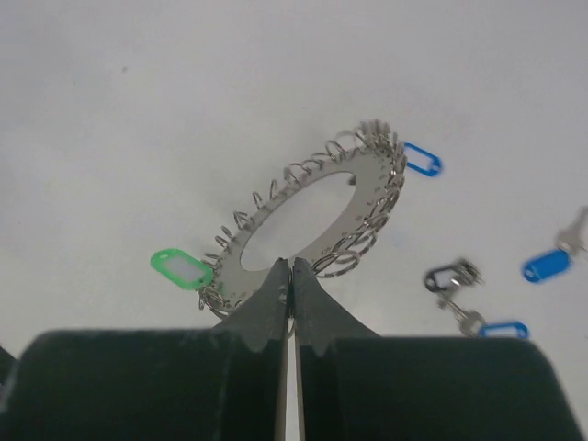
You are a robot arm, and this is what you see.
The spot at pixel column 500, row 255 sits thirty-four centimetres from the camera.
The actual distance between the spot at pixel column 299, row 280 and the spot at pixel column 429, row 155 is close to twenty-eight centimetres.
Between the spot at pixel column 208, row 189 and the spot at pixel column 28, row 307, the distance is twenty centimetres.
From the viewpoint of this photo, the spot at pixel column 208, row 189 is thirty-four centimetres away.
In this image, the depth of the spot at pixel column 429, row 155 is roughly thirty-five centimetres.
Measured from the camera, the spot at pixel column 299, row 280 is twelve centimetres away.
